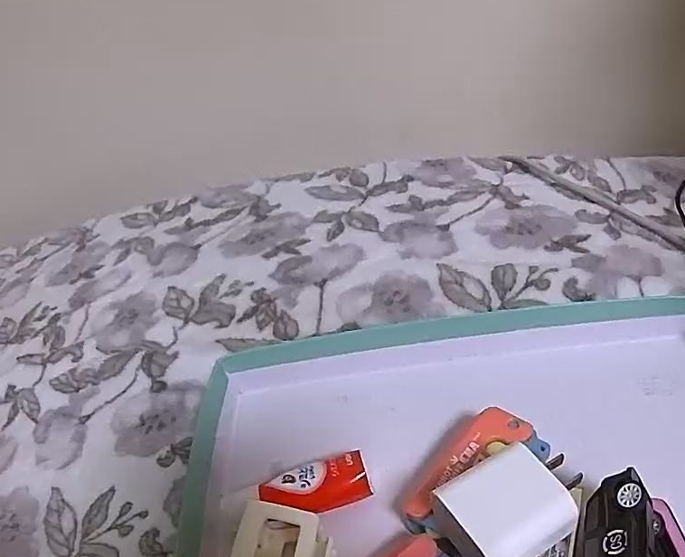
What depth does the camera see point (441, 278) at? Answer in cm. No need to be exact. Tell me briefly.
About 37 centimetres.
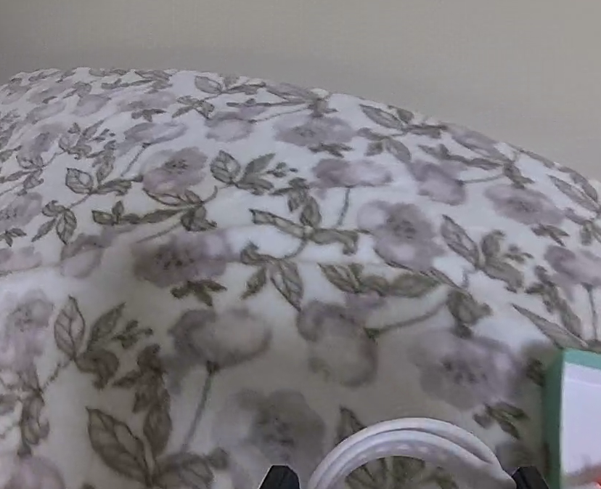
What depth does the camera see point (259, 286) at? Answer in cm. No need to be exact. Tell me briefly.
About 30 centimetres.
